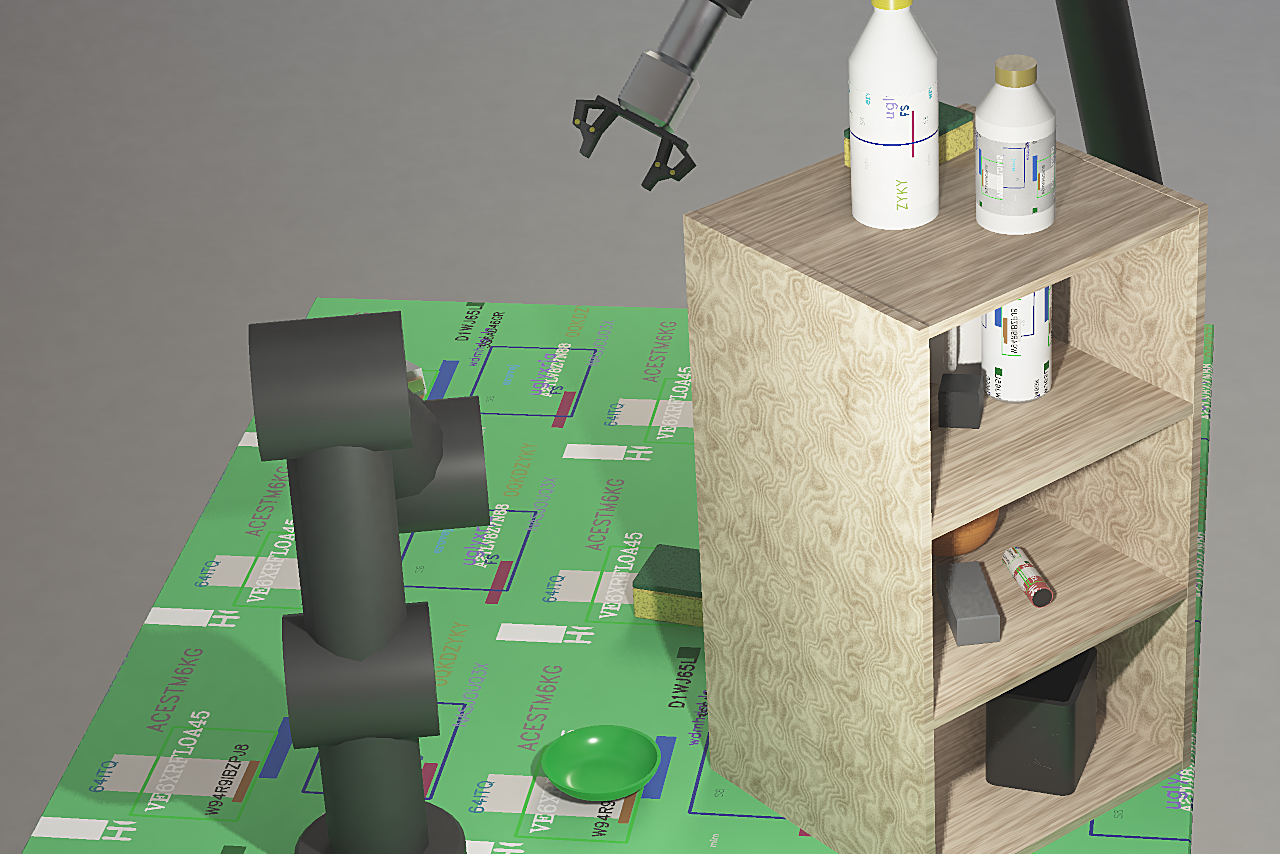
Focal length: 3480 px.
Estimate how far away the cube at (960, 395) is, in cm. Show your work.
True span ~ 4.0 cm
Opposite edges: (959, 427), (962, 374)
Apparent span = sqrt((962 - 959)**2 + (427 - 374)**2) = 53 px
Distance = focal length * true span / apparent span = 3480 * 4.0 / 53 = 262.6 cm
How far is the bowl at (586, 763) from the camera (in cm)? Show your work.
True span ~ 9.5 cm
Opposite edges: (542, 763), (659, 763)
Apparent span = 659 - 542 = 117 px
Distance = focal length * true span / apparent span = 3480 * 9.5 / 117 = 282.6 cm
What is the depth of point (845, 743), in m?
2.67
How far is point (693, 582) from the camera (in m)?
3.02
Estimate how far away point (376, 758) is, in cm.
263.2
